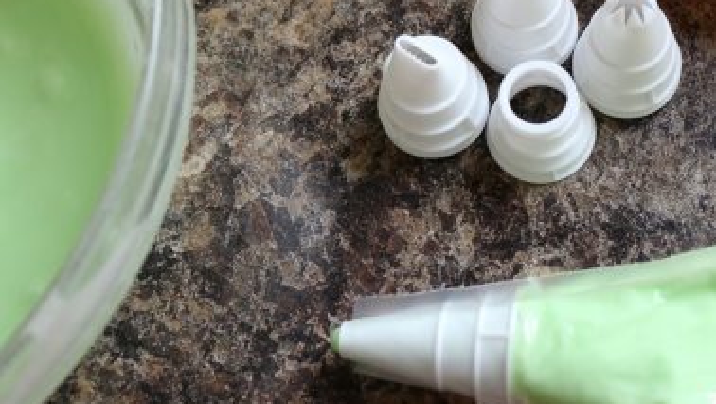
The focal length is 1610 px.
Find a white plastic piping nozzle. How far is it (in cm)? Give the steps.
Pixel: (438, 340)
Edge pixels: (334, 332), (508, 346)
Apparent size = √((508 - 334)² + (346 - 332)²) = 175 px
Real size ≈ 5.5 cm
Depth = focal length × real size / apparent size = 1610 × 5.5 / 175 = 50.6 cm
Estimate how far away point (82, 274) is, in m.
0.444
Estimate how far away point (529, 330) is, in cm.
50.3
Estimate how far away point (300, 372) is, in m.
0.528
